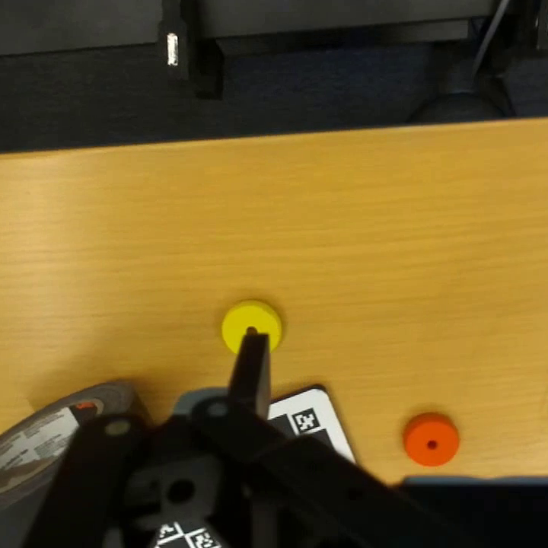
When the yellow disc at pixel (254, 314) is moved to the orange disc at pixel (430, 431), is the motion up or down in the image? down
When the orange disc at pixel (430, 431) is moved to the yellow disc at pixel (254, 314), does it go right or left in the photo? left
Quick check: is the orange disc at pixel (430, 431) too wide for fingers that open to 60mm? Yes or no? no
